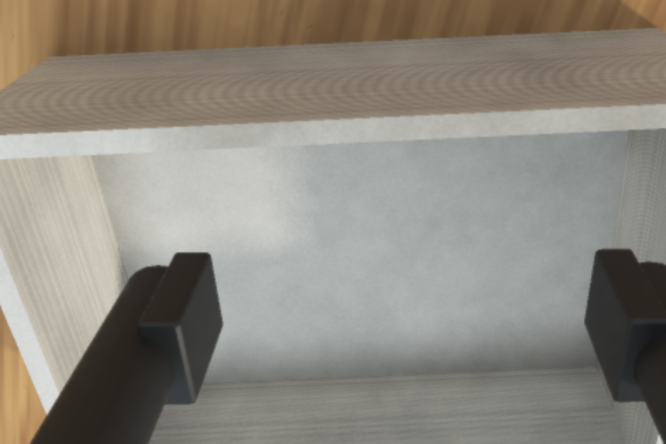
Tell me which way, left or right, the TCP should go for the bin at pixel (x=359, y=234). Left
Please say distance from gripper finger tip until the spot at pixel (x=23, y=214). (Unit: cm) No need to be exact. Approx. 9 cm
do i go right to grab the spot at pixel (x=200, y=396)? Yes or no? No
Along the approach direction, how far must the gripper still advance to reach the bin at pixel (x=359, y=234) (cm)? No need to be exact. Approx. 8 cm
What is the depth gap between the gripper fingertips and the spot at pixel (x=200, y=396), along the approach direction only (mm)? Approx. 70 mm
